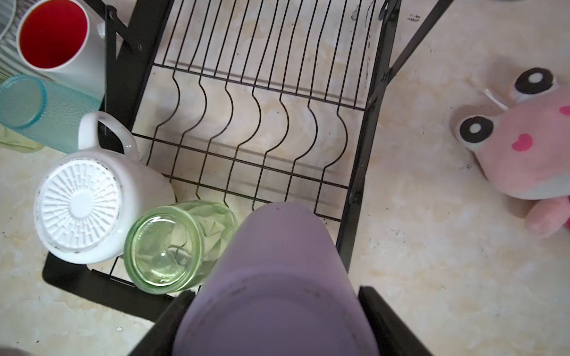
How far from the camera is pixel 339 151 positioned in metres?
0.279

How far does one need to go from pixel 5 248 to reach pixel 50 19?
283 millimetres

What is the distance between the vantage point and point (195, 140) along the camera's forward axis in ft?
0.925

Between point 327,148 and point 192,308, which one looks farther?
point 327,148

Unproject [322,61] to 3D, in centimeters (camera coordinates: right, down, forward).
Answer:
(4.7, -13.5, 29.3)

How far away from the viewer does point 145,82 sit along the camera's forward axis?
288 mm

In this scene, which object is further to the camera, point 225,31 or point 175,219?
point 225,31

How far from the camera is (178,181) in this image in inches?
10.91

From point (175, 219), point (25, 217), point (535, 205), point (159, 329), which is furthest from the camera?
point (25, 217)

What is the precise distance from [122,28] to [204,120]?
0.383 feet

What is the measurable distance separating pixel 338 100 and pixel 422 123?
0.111m

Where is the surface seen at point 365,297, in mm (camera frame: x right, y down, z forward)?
(27, 37, 79)

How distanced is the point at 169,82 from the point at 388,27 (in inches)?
10.37

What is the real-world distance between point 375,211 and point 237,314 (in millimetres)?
259

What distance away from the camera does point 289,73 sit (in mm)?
291

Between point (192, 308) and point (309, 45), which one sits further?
point (309, 45)

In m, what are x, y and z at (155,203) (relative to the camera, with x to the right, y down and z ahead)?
(-0.122, 0.022, 0.215)

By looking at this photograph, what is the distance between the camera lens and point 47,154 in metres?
0.312

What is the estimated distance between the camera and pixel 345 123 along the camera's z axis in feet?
0.925

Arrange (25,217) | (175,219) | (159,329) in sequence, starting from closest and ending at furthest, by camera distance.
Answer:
(159,329), (175,219), (25,217)

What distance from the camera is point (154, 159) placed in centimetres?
28.1

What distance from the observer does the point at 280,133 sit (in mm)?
280

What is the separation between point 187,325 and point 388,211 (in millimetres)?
273
